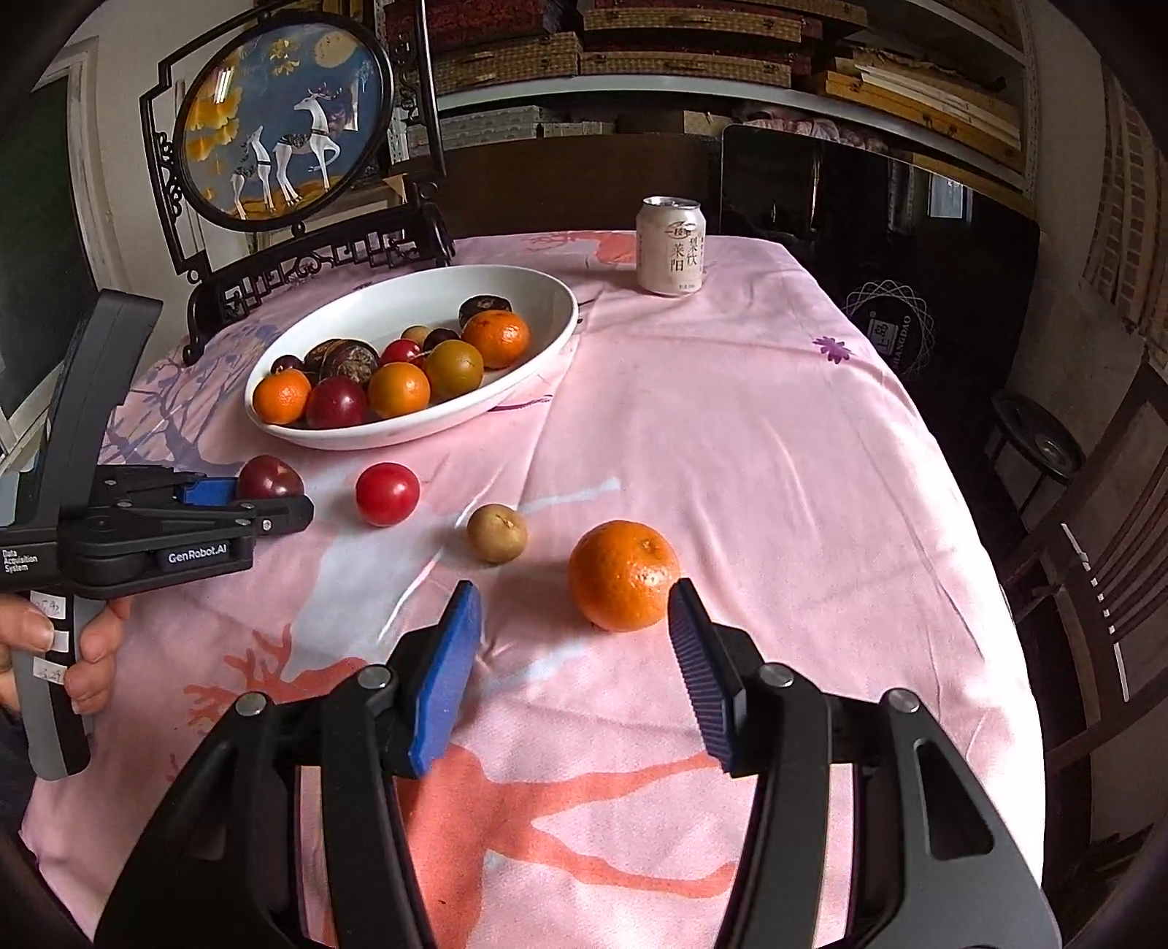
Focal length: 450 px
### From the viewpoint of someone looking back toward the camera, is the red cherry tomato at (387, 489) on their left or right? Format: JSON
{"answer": "right"}

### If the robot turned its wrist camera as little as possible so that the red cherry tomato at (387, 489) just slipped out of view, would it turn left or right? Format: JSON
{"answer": "right"}

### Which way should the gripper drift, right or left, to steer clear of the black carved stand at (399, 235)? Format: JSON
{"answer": "right"}

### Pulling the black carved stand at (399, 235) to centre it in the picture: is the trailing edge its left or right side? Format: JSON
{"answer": "left"}

